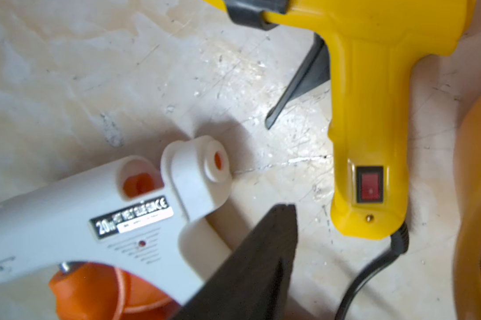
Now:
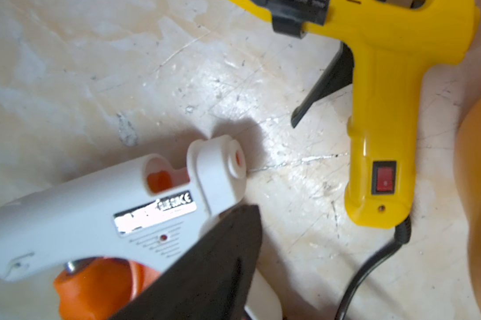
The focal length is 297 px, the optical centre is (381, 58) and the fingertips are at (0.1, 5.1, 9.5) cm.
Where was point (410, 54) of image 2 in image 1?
[392, 44]
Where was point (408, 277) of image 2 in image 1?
[409, 288]
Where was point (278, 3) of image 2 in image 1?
out of view
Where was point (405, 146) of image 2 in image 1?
[393, 149]
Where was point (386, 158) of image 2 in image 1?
[371, 163]
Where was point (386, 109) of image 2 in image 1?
[370, 107]
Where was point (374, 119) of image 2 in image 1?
[353, 120]
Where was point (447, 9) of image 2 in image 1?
out of view
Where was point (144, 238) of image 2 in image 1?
[122, 244]
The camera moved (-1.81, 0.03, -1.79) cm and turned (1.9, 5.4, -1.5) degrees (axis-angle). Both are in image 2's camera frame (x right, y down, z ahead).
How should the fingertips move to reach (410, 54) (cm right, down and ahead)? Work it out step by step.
In image 1: (392, 44)
Lens distortion: small
With the camera's turn undone = (392, 44) rotated by (-1.9, -5.4, 1.5) degrees = (364, 54)
Shift in x = 364 − 410 = -46 px
Pixels from centre = 364 − 381 = -17 px
Depth = (focal length × move right − pixels from centre × move ahead) / shift = (297 × (-1.81) − (-17) × (-1.79)) / (-46) = (-537.57 − 30.43) / (-46) = -568 / (-46) = 12.3 cm
Right of the camera = (x − centre x) × depth / focal length = (410 − 381) × 12.3 / 297 = 1.2 cm
Down from the camera = (y − centre y) × depth / focal length = (54 − 58) × 12.3 / 297 = -0.2 cm
Offset = (right, down, depth) − fingertips = (1.2, -0.2, 12.3) − (0.1, 5.1, 9.5) = (1.1, -5.3, 2.8) cm
Would closing now pinch that exact spot? no
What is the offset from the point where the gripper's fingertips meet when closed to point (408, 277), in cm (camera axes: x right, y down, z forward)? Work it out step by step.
In image 1: (409, 288)
Lens distortion: small
With the camera's turn undone = (409, 288) rotated by (-1.9, -5.4, 1.5) degrees = (375, 304)
Shift in x = 375 − 408 = -33 px
Pixels from centre = 375 − 381 = -6 px
Depth = (focal length × move right − pixels from centre × move ahead) / shift = (297 × (-1.81) − (-6) × (-1.79)) / (-33) = (-537.57 − 10.74) / (-33) = -548.31 / (-33) = 16.6 cm
Right of the camera ≈ 1.5 cm
Down from the camera ≈ 11.5 cm
Offset = (right, down, depth) − fingertips = (1.5, 11.5, 16.6) − (0.1, 5.1, 9.5) = (1.4, 6.4, 7.1) cm
Would closing now pinch that exact spot? no
